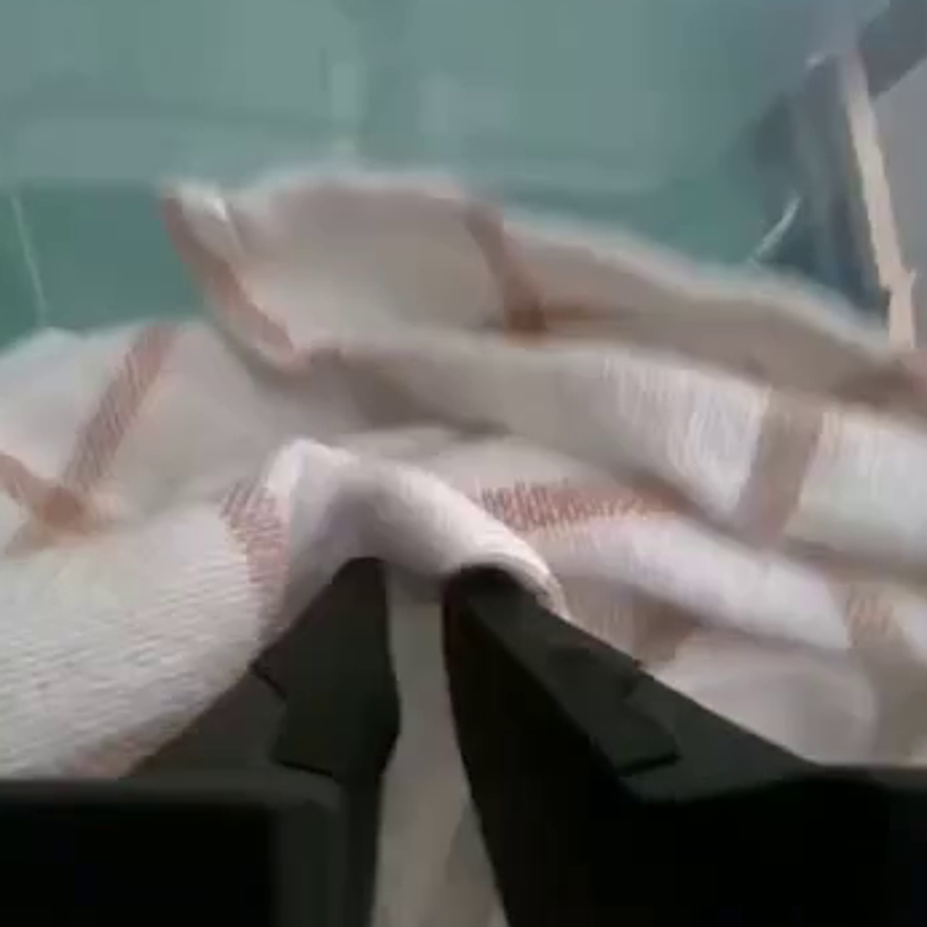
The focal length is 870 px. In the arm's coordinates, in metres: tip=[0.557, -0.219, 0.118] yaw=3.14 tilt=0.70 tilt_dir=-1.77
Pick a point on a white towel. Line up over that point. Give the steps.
White towel: at (277, 499)
Spot straight below the gripper: (428, 595)
Error right in the image ≈ -0.020 m
Error up in the image ≈ 0.011 m
Image right, in the arm's axes = (cos(yaw), sin(yaw)) = (cos(3.14), sin(3.14)) = (-1.000, 0.002)
Image up, in the arm's axes = (-sin(yaw), cos(yaw)) = (-0.002, -1.000)
Move = error right × image right + error up × image up = -0.020 × (-1.000, 0.002) + 0.011 × (-0.002, -1.000) = (0.020, -0.011) m
New position = tip + move = (0.557, -0.219) + (0.020, -0.011) = (0.577, -0.230) m
Distance to move = √(0.020² + (-0.011)²) = 0.023 m
Lined up to begin with (within 0.02 m)? 0.023 ≥ 0.02, so no
